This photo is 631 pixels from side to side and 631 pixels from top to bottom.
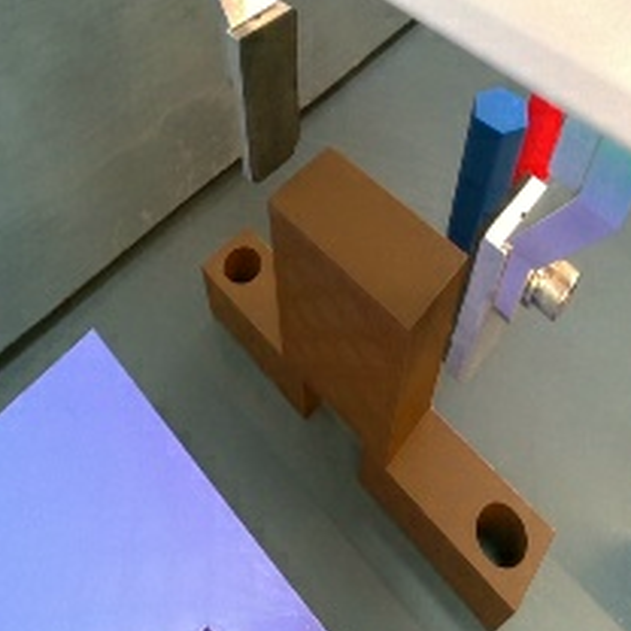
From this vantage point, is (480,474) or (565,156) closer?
(565,156)

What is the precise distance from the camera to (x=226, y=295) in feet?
0.77

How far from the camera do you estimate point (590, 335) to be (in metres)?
0.25

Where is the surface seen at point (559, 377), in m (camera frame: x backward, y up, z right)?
(-0.241, -0.024, 0.127)

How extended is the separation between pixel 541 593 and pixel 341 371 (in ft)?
0.37

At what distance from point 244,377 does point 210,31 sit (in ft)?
0.56

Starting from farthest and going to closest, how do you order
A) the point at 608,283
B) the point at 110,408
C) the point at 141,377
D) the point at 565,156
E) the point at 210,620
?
the point at 608,283 → the point at 141,377 → the point at 110,408 → the point at 210,620 → the point at 565,156

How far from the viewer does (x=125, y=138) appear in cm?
27.5

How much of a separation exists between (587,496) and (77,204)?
280mm

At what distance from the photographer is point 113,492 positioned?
15.9 centimetres

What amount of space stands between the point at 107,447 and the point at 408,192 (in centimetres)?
21.6

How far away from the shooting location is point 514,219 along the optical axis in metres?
0.11

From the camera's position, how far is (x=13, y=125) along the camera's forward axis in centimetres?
24.5

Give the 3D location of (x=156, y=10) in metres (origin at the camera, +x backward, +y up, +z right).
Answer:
(-0.283, 0.134, -0.093)

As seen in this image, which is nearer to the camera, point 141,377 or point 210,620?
point 210,620

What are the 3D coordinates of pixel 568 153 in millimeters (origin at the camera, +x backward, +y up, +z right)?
(-94, 24, 51)

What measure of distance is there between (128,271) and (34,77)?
0.284 ft

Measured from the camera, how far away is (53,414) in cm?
17.4

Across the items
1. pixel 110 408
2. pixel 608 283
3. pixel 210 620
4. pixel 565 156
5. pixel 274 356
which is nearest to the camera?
pixel 565 156

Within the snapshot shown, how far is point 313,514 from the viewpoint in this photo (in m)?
0.21

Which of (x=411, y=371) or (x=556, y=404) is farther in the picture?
(x=556, y=404)

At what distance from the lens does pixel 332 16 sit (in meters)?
0.35

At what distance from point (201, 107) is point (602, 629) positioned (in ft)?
0.96
